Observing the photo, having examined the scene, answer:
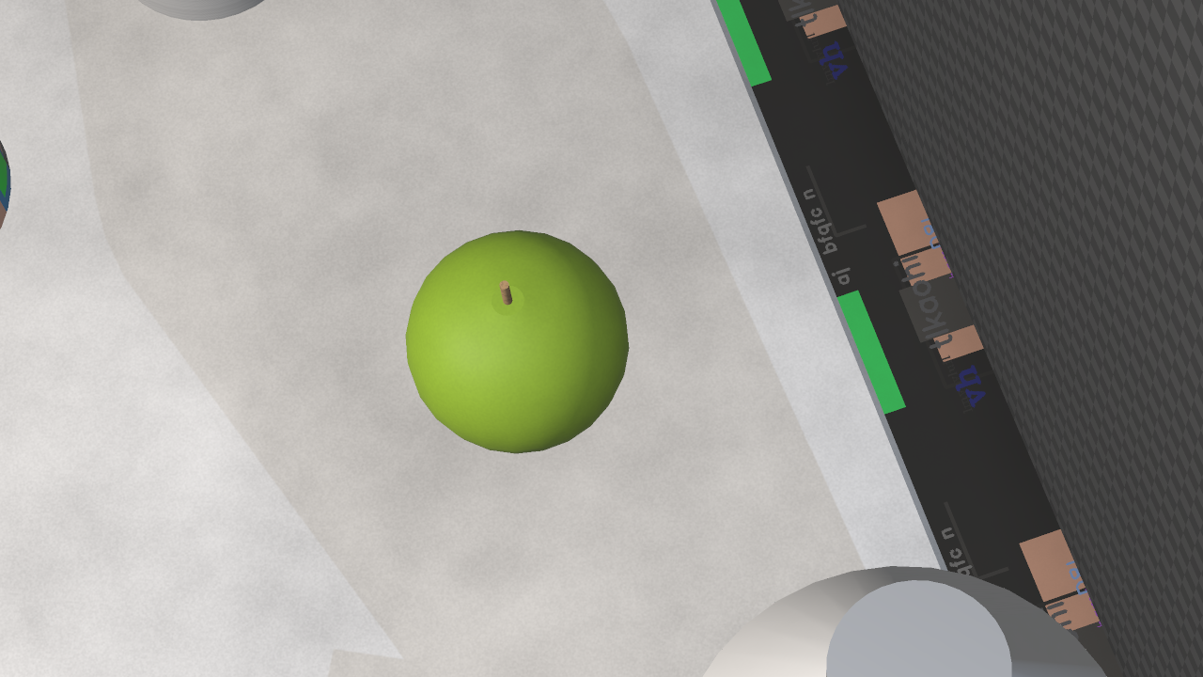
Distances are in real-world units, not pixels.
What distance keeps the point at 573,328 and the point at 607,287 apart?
0.021 meters

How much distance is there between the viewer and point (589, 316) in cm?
80.4

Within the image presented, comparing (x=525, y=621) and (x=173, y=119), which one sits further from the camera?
(x=173, y=119)

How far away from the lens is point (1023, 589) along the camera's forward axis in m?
1.606

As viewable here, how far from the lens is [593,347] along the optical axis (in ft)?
2.636

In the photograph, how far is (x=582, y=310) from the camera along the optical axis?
80.3 centimetres

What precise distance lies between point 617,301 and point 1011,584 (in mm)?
830

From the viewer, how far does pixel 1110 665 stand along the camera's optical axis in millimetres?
1587

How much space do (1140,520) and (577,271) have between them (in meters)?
0.677

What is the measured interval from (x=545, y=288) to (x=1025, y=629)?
275 millimetres

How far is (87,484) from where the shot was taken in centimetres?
84.7

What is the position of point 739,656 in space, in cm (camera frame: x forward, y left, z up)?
(56.2, -2.6, -5.9)

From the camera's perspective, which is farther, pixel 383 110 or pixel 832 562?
pixel 383 110

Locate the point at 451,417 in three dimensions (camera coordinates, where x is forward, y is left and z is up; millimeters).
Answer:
(811, 40, -21)

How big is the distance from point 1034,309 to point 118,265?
2.366 feet

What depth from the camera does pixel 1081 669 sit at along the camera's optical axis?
557mm

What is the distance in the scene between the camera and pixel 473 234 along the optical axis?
0.870 meters

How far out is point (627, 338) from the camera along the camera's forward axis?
2.688ft

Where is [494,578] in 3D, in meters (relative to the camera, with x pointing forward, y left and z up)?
(0.829, 0.029, -0.066)

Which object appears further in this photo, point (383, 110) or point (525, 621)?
point (383, 110)
